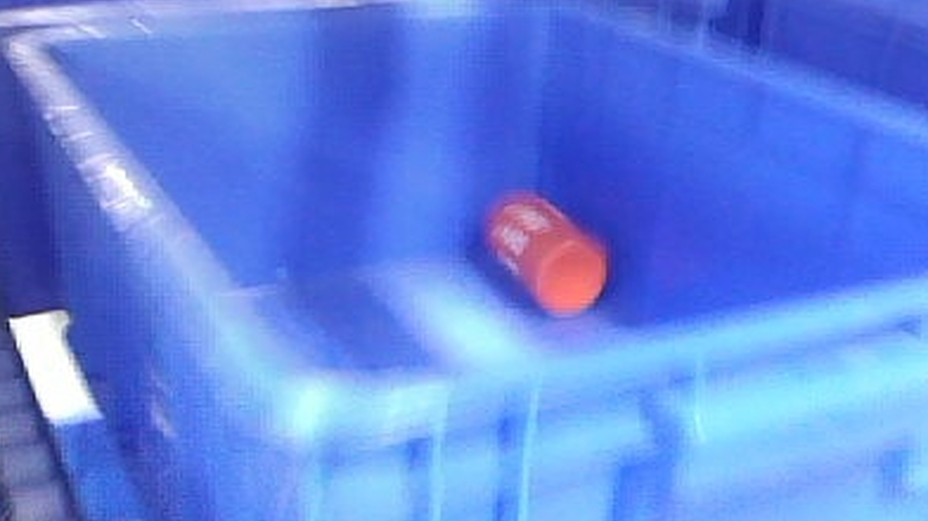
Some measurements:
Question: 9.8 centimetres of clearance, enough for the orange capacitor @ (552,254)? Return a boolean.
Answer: true

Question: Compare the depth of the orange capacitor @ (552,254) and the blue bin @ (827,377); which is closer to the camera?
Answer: the blue bin

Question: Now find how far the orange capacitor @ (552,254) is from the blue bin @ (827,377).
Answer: 34.9 centimetres

